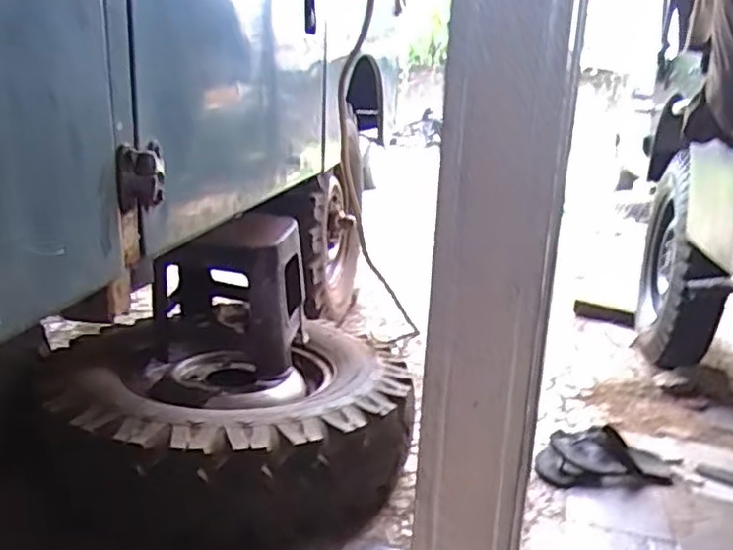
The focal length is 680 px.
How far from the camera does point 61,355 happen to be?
4.627 feet

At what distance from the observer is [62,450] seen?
1.094 meters

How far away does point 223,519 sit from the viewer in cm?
112.6

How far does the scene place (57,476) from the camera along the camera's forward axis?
109.9cm

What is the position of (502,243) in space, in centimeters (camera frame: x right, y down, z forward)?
(9.0, -2.1, 44.9)

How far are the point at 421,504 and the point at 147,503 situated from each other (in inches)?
28.42

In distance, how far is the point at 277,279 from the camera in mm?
1352

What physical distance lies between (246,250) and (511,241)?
93.1 centimetres

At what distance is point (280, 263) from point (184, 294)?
0.402 meters

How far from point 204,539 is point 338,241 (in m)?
1.266

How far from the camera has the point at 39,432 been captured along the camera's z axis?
1.116 m

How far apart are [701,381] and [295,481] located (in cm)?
150.7

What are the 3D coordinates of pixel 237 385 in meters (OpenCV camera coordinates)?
(-0.270, 0.233, 1.428)

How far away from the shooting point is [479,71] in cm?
42.7

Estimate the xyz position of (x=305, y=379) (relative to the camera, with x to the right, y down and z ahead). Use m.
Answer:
(-0.138, 0.238, 1.542)

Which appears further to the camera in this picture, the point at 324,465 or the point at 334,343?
the point at 334,343

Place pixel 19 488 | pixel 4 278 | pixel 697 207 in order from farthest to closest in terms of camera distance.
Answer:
pixel 697 207 → pixel 19 488 → pixel 4 278

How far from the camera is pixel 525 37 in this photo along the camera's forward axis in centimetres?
41.9

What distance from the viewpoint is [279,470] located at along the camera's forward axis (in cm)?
112.3

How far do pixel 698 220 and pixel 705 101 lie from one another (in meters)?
0.401

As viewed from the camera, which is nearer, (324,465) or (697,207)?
(324,465)

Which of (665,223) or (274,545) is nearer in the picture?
(274,545)

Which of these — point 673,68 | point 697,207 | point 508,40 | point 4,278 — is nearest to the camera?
point 508,40
